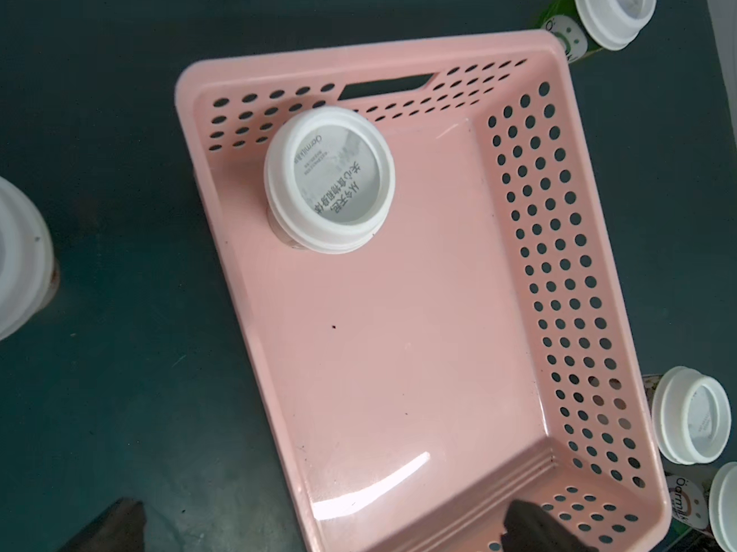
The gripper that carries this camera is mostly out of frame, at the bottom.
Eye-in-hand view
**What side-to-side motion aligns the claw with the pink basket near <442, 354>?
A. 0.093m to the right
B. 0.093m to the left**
A

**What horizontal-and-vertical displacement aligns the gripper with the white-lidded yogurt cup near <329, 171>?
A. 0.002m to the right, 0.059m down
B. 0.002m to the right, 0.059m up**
B

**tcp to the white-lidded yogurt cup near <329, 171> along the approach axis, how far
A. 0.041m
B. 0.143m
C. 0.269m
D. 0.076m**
B

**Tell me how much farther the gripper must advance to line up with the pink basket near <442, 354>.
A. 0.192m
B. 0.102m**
A

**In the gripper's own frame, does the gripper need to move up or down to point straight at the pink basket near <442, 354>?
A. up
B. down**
B

